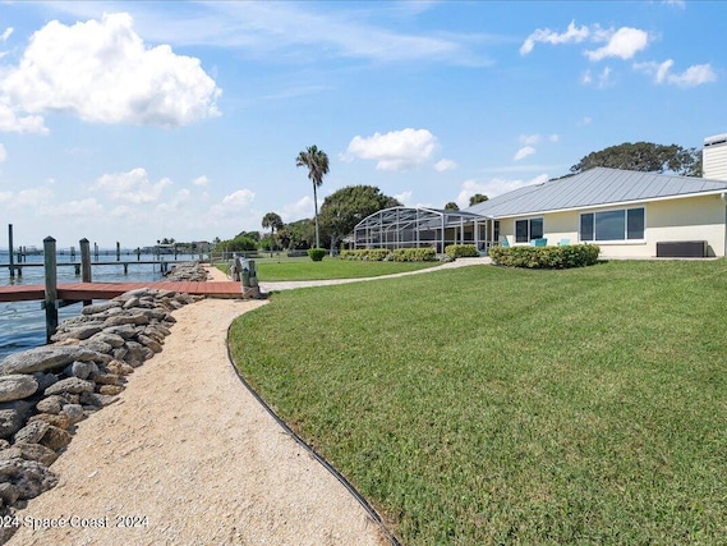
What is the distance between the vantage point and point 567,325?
6.26m

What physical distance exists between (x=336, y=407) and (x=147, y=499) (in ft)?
5.46

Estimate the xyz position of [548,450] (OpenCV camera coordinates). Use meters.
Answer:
(1.45, 1.39, 3.08)

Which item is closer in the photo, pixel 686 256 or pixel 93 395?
pixel 93 395

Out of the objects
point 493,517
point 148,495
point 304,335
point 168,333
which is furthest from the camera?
point 168,333

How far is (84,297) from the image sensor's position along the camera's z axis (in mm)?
10256

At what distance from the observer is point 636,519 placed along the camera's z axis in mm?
2424

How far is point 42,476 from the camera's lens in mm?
3368

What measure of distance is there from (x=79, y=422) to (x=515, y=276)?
1098cm

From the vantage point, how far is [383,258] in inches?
987

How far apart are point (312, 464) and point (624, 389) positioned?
318cm

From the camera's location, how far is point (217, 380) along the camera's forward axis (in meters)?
5.18

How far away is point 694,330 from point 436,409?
4577 millimetres

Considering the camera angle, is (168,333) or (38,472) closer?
(38,472)

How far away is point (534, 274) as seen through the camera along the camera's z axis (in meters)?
12.5

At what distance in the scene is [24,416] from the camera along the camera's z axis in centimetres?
414

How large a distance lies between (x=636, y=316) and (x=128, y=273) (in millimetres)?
35151

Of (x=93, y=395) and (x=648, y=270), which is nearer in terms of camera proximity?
(x=93, y=395)

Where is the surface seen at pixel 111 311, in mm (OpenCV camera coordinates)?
(-4912, 752, 8114)

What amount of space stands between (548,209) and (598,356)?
1359cm

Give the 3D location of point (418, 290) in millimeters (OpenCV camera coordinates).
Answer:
(1369, 444, 9918)

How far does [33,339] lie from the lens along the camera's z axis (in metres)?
10.1

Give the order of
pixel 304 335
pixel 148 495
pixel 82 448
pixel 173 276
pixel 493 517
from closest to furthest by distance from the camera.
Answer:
pixel 493 517, pixel 148 495, pixel 82 448, pixel 304 335, pixel 173 276
